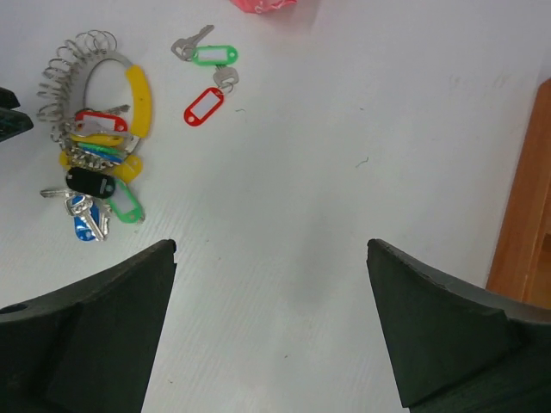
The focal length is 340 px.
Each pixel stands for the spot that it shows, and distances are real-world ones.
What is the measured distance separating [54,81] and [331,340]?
1.242 ft

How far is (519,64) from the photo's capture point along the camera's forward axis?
0.360 m

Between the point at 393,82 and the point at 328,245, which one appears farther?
the point at 393,82

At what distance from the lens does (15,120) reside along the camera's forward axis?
26.4 centimetres

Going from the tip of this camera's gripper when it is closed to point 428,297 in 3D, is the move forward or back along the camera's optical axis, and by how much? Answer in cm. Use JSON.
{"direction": "back", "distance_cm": 5.7}

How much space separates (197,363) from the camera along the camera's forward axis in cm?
29.9

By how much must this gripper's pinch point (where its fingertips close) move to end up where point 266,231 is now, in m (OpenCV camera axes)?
(-0.007, 0.006, 0.172)

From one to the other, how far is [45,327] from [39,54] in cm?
39.6

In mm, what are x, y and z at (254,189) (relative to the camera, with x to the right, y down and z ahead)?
(-20, -17, 328)

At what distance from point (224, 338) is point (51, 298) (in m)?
0.240

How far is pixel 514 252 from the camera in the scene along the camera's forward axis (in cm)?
29.3

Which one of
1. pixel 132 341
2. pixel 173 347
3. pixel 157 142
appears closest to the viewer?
pixel 132 341

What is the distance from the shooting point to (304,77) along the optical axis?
13.84 inches

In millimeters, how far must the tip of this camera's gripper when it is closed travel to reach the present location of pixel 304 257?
173

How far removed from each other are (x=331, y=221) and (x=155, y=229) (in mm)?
169

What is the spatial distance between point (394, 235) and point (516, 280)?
104 mm

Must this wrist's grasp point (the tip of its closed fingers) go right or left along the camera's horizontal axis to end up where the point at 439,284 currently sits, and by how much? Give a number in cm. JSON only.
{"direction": "right", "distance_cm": 4.8}

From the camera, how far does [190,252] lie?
31.6 centimetres

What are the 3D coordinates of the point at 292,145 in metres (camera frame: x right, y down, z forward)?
(0.017, -0.062, 0.337)

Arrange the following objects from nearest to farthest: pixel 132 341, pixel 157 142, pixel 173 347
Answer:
pixel 132 341, pixel 173 347, pixel 157 142

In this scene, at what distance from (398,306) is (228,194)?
0.772ft

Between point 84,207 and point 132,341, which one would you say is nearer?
point 132,341

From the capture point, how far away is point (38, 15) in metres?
0.358

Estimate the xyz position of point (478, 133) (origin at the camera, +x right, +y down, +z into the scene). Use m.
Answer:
(0.210, -0.076, 0.345)

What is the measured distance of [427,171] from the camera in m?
0.336

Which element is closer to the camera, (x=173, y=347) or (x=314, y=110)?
(x=173, y=347)

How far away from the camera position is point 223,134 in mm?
338
